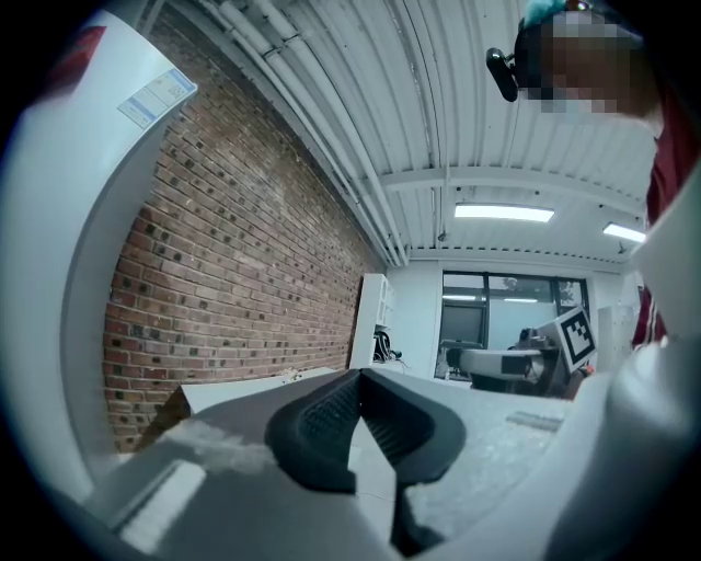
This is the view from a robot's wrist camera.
* **the surface at (473, 290) depth estimate:** 2.8 m
* **the surface at (401, 261) distance from viewpoint:** 3.0 m
* **nearest to cam (the surface at (349, 313)|the surface at (421, 295)):** The surface at (349, 313)
